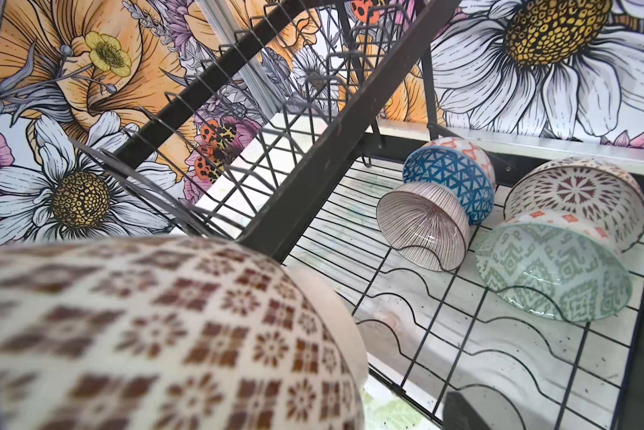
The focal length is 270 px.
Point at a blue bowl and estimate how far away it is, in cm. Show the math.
Position in the image: (441, 165)
Opposite edges: (411, 153), (493, 205)
Size in the image = sqrt((493 - 411)**2 + (205 - 153)**2) = 97 px
Actual size ~ 10.8 cm
Distance = focal length * actual size / size in the image = 270 * 10.8 / 97 = 30.1 cm
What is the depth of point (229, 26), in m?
0.593
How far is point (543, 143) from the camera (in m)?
0.414
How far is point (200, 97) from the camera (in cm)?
25.9
